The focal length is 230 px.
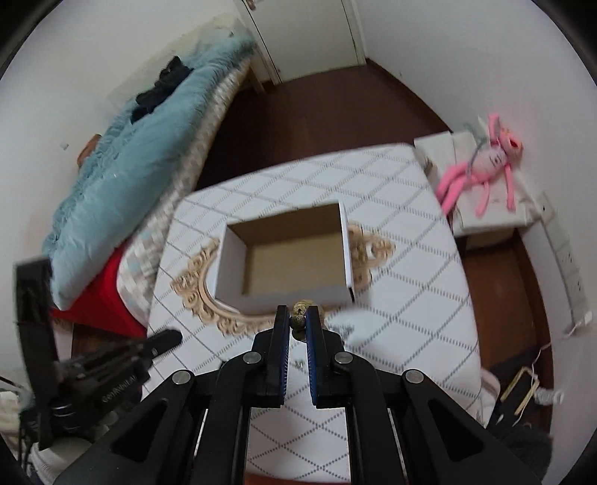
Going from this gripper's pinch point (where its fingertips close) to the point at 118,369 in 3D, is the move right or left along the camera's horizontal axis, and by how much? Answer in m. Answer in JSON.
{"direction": "left", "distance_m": 0.120}

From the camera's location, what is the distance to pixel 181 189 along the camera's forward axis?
599 mm

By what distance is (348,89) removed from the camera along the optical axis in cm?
138.4

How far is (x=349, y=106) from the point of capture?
49.86 inches

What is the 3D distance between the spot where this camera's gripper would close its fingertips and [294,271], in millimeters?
219

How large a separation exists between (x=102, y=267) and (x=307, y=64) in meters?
2.25

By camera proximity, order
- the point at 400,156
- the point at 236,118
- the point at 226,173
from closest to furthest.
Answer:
the point at 400,156, the point at 226,173, the point at 236,118

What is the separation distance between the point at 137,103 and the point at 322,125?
1288 millimetres

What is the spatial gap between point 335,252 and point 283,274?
86 mm

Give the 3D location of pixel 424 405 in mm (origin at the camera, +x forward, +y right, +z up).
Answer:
(48, 37, -44)

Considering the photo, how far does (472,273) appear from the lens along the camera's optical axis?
24.74 inches

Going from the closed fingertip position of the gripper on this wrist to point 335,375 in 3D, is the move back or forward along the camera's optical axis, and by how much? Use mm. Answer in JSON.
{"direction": "back", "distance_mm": 58}

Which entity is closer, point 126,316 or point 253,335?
point 253,335

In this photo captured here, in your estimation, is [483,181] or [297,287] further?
[483,181]

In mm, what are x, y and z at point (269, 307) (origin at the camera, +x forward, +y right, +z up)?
(313, -38, -75)

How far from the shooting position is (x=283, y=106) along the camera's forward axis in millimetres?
1495

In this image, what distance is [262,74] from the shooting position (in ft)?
5.54

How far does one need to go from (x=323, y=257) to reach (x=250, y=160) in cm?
111.5

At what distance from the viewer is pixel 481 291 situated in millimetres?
592

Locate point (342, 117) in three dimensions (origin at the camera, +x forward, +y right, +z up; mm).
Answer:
(1217, 283, 834)

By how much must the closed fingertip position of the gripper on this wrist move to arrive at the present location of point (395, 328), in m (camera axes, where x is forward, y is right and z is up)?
(0.139, 0.127, -0.061)

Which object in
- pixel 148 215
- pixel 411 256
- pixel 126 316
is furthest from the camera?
pixel 148 215

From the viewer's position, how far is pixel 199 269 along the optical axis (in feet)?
1.35

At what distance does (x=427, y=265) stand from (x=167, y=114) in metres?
0.88

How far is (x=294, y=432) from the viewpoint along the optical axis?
240 millimetres

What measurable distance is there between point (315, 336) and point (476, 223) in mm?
669

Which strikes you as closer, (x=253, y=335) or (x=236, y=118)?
(x=253, y=335)
